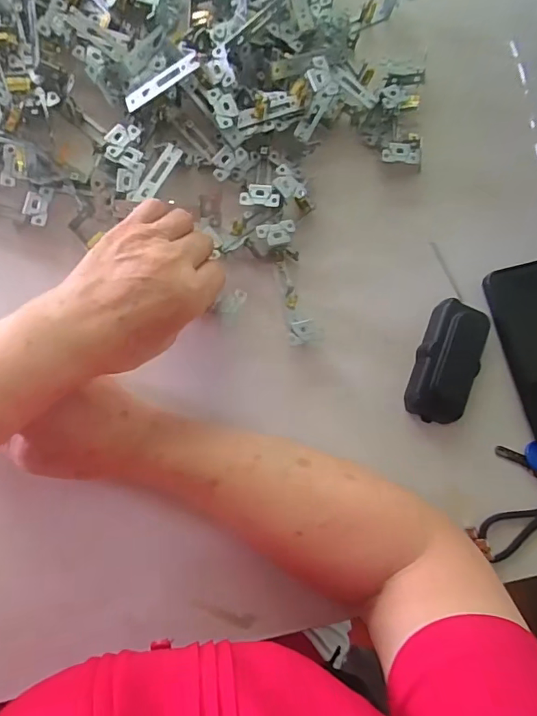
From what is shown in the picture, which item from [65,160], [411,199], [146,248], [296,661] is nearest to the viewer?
[296,661]

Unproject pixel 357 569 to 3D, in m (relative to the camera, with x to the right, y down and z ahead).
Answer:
(0.060, 0.144, 0.304)

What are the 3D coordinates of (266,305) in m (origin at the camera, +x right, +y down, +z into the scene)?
(-0.002, -0.043, 0.402)

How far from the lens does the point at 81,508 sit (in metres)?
0.34

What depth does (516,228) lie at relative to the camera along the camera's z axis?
1.397 ft

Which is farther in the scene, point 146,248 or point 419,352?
point 419,352

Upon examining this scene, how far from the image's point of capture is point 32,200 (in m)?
0.38

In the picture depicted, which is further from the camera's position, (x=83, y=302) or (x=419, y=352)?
(x=419, y=352)

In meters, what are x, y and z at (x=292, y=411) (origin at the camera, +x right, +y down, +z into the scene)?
(0.021, 0.048, 0.402)

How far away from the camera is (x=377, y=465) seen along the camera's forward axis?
1.317 feet

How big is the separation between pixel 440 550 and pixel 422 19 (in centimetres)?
48.3

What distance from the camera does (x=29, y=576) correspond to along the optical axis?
0.34 metres

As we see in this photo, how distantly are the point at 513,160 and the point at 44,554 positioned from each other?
0.50 metres

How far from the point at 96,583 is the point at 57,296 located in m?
0.22

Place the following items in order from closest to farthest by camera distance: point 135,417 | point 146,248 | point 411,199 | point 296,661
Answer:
point 296,661 → point 146,248 → point 135,417 → point 411,199

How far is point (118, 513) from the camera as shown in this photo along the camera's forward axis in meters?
0.34

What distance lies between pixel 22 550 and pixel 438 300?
408 millimetres

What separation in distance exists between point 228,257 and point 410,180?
0.628ft

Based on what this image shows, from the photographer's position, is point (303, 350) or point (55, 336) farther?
point (303, 350)

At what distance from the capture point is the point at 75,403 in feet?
1.06

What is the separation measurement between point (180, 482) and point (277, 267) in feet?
0.67

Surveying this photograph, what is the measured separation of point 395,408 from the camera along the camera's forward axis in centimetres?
41.2

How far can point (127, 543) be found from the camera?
0.34m
